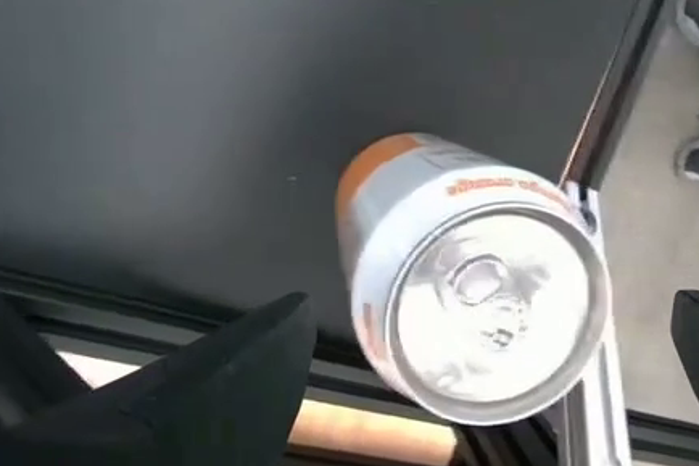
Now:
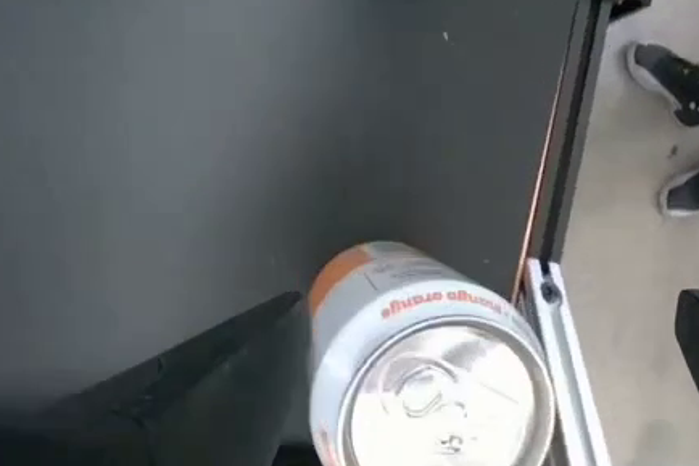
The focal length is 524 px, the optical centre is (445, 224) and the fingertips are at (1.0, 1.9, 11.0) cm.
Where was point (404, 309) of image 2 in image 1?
[472, 189]
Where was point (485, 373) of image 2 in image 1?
[545, 270]
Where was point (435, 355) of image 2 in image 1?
[495, 245]
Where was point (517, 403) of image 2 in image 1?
[572, 305]
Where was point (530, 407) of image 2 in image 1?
[583, 310]
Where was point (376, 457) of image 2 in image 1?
[420, 339]
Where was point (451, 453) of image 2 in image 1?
[498, 347]
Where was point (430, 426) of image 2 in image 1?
[481, 316]
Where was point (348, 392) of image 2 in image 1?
[403, 267]
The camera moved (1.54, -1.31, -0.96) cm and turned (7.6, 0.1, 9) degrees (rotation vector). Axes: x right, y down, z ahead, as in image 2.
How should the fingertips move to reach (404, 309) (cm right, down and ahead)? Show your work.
Match in image 1: (472, 189)
Lens distortion: small
With the camera's turn undone = (472, 189) rotated by (-7.6, -0.1, -9) degrees = (471, 255)
Shift in x = 471 - 404 = 67 px
Pixels from centre = 471 - 445 = 26 px
Depth = (focal length · move right - pixels from centre · move ahead) / shift = (524 · 1.54 - 26 · (-0.96)) / 67 = (806.96 - (-24.96)) / 67 = 831.92 / 67 = 12.4 cm
Right of the camera = (x - centre x) · depth / focal length = (404 - 445) · 12.4 / 524 = -1.0 cm
Down from the camera = (y - centre y) · depth / focal length = (309 - 224) · 12.4 / 524 = 2.0 cm
Offset = (right, down, depth) - fingertips = (-1.0, 2.0, 12.4) - (1.0, 1.9, 11.0) = (-2.0, 0.1, 1.4) cm
Between the fingers? maybe
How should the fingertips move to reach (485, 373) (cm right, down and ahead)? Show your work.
Match in image 1: (545, 270)
Lens distortion: small
With the camera's turn undone = (545, 270) rotated by (-7.6, -0.1, -9) degrees = (558, 324)
Shift in x = 558 - 485 = 73 px
Pixels from centre = 558 - 445 = 113 px
Depth = (focal length · move right - pixels from centre · move ahead) / shift = (524 · 1.54 - 113 · (-0.96)) / 73 = (806.96 - (-108.48)) / 73 = 915.44 / 73 = 12.5 cm
Right of the camera = (x - centre x) · depth / focal length = (485 - 445) · 12.5 / 524 = 1.0 cm
Down from the camera = (y - centre y) · depth / focal length = (373 - 224) · 12.5 / 524 = 3.6 cm
Offset = (right, down, depth) - fingertips = (1.0, 3.6, 12.5) - (1.0, 1.9, 11.0) = (0.0, 1.7, 1.5) cm
Between the fingers? no
